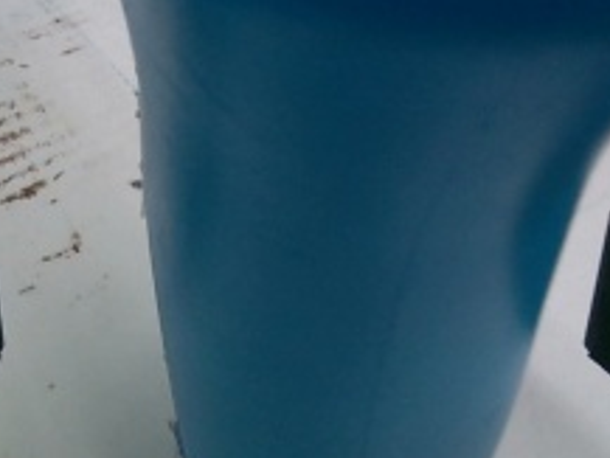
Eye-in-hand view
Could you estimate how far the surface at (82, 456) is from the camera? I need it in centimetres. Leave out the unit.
15.0

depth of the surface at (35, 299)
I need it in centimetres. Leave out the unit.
18.0

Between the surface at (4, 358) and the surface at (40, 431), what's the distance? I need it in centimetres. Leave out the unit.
2.6

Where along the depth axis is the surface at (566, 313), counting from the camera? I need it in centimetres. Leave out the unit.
19.0

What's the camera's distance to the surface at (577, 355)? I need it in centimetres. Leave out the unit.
18.0

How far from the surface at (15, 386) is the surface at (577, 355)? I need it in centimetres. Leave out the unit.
15.5

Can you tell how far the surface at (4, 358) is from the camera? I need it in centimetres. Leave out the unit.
16.6

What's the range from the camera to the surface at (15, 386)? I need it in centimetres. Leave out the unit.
16.1

